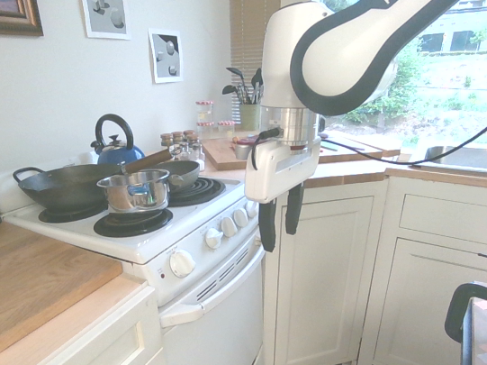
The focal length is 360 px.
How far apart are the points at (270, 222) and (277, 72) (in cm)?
21.7
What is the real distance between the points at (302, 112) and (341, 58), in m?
0.136
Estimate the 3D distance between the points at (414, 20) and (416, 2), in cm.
1.5
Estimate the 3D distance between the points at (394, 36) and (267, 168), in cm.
20.5
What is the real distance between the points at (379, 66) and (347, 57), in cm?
3.3
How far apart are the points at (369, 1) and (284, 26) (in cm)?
13.6
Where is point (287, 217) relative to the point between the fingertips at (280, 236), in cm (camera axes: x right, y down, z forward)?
1.8, -3.3, 2.5
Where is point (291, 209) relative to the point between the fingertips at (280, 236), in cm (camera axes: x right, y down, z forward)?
2.2, -4.7, 1.6
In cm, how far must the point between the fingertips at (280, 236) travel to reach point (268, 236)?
5.5
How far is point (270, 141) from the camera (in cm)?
50.7
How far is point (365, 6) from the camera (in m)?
0.354
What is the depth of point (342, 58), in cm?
36.6
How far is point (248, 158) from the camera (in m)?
0.500
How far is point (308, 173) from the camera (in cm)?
61.3
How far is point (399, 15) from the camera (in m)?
0.343
